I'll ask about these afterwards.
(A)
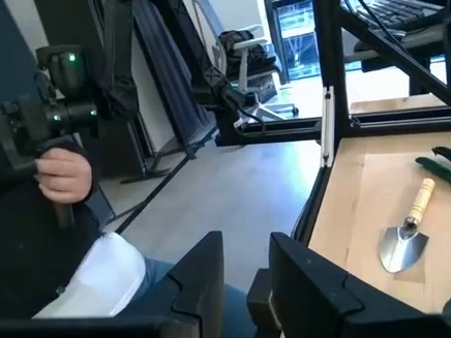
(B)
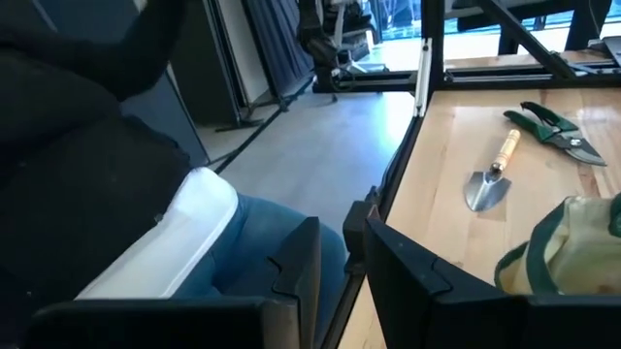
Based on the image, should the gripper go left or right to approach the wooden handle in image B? Right.
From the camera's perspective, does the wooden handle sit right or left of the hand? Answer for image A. Right.
